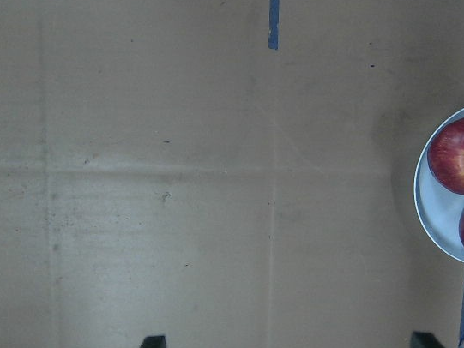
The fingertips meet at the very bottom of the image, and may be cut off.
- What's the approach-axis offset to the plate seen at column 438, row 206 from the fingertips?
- 288 mm.
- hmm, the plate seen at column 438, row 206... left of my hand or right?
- Right.
